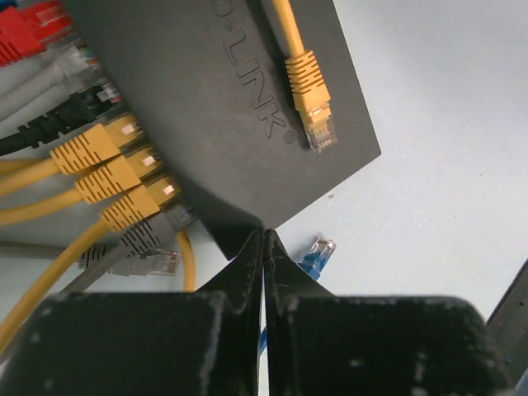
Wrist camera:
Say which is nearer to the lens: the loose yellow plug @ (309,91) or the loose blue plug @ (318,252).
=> The loose yellow plug, it seems.
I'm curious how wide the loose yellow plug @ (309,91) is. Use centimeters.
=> The loose yellow plug @ (309,91): about 1.5 centimeters.
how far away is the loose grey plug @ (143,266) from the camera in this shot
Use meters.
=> 0.156 meters or so.
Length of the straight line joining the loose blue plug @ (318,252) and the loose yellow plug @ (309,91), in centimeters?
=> About 10.2 centimeters apart.
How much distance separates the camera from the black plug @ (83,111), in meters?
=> Approximately 0.119 meters.
